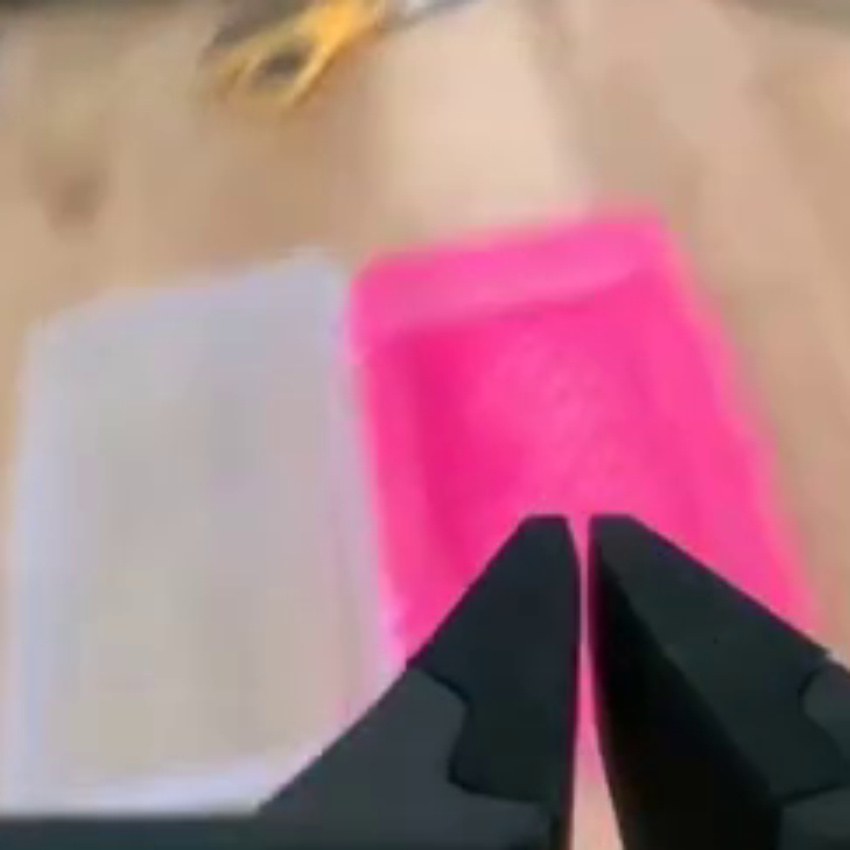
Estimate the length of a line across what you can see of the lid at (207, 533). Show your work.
True span ≈ 13.7 cm
Opposite edges: (8, 533), (365, 533)
Apparent span = 365 - 8 = 357 px
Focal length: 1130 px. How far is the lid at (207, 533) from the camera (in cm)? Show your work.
Depth = focal length · true span / apparent span = 1130 · 13.7 / 357 = 43.4 cm
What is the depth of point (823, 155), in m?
0.552
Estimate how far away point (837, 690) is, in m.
0.070
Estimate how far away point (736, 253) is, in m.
0.517
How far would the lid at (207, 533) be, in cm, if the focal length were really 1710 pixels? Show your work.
Depth = focal length · true span / apparent span = 1710 · 13.7 / 357 = 65.6 cm
